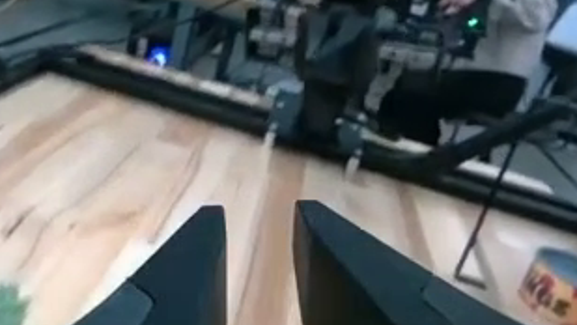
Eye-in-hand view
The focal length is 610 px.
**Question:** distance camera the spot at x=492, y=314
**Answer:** 7.0 cm

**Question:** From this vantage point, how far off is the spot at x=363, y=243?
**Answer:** 9.0 cm

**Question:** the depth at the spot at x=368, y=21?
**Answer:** 55.2 cm

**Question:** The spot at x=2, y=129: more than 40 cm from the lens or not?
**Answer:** yes

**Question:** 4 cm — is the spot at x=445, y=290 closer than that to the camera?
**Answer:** no

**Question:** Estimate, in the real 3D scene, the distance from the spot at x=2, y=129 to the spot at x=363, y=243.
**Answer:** 57.4 cm

